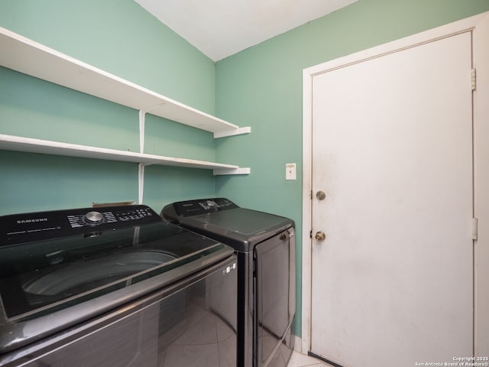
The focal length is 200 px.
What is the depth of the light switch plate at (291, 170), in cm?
165.0
